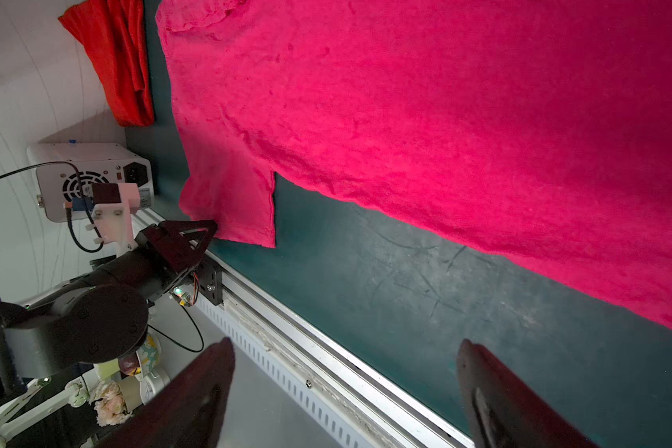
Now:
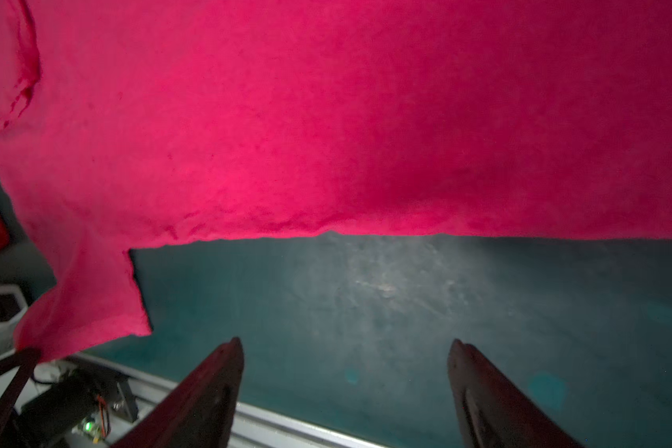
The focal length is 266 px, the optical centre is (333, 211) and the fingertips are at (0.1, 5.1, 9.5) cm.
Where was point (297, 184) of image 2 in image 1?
[485, 203]
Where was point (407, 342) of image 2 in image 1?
[527, 367]
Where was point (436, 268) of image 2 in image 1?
[595, 329]
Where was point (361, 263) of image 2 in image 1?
[515, 291]
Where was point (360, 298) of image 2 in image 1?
[497, 316]
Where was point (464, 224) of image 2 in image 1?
[660, 312]
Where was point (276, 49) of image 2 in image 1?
[527, 83]
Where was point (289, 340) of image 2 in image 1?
[403, 313]
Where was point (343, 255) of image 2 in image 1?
[499, 276]
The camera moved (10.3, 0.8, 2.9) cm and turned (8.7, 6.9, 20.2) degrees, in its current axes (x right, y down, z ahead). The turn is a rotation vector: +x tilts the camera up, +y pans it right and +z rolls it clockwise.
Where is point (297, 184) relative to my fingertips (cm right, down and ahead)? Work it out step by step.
In image 1: (485, 203)
Lens distortion: small
With the camera's turn undone = (485, 203) rotated by (-8.7, -6.9, -20.2) degrees = (440, 199)
Shift in x = 440 - 297 = 143 px
Pixels from centre = 440 - 333 = 107 px
Depth = (focal length · move right - pixels from centre · move ahead) / shift = (266 · 10.3 - 107 · 2.9) / 143 = (2739.8 - 310.3) / 143 = 2429.5 / 143 = 17.0 cm
Right of the camera = (x - centre x) · depth / focal length = (297 - 333) · 17.0 / 266 = -2.3 cm
Down from the camera = (y - centre y) · depth / focal length = (184 - 211) · 17.0 / 266 = -1.7 cm
From the fingertips = (right, down, depth) - fingertips = (-2.3, -1.7, 17.0) - (0.1, 5.1, 9.5) = (-2.4, -6.8, 7.5) cm
If I closed now, would that point be between the fingertips? no
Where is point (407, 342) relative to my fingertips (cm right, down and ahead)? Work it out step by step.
In image 1: (527, 367)
Lens distortion: small
With the camera's turn undone = (527, 367) rotated by (-8.7, -6.9, -20.2) degrees = (542, 334)
Shift in x = 542 - 407 = 135 px
Pixels from centre = 542 - 333 = 209 px
Depth = (focal length · move right - pixels from centre · move ahead) / shift = (266 · 10.3 - 209 · 2.9) / 135 = (2739.8 - 606.1) / 135 = 2133.7 / 135 = 15.8 cm
Right of the camera ≈ 4.4 cm
Down from the camera ≈ 7.3 cm
From the fingertips = (right, down, depth) - fingertips = (4.4, 7.3, 15.8) - (0.1, 5.1, 9.5) = (4.3, 2.2, 6.3) cm
If I closed now, would that point be between the fingertips? no
